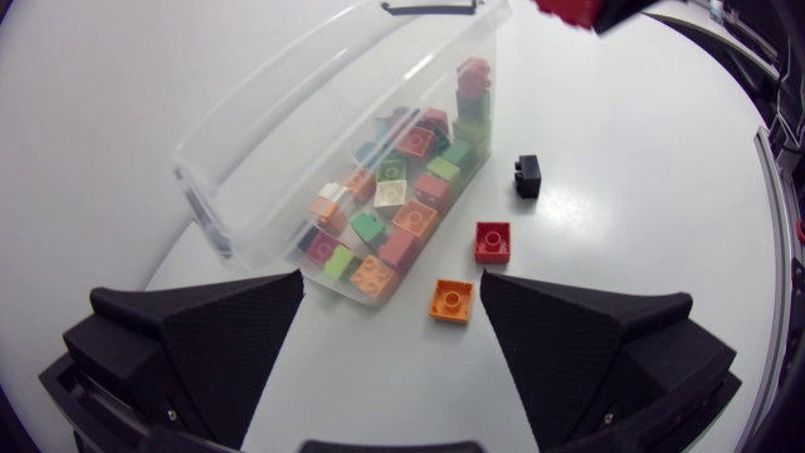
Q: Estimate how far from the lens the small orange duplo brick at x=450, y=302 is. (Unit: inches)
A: 8.8 in.
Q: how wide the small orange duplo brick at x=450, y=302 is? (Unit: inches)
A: 1.2 in.
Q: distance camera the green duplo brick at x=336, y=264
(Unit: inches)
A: 6.8 in.
